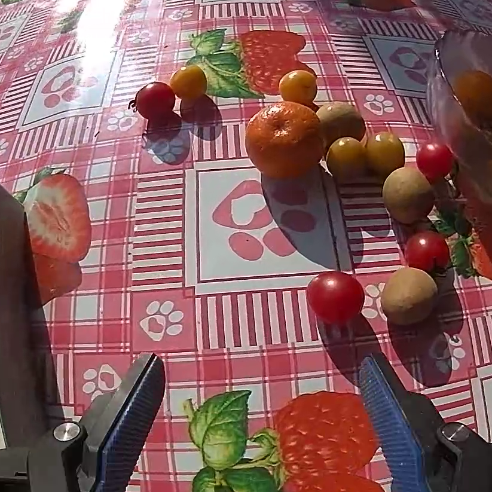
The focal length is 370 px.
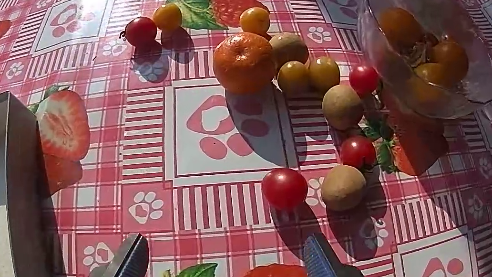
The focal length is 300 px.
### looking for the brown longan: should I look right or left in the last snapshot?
Right.

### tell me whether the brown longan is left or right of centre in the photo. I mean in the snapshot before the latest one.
Right.

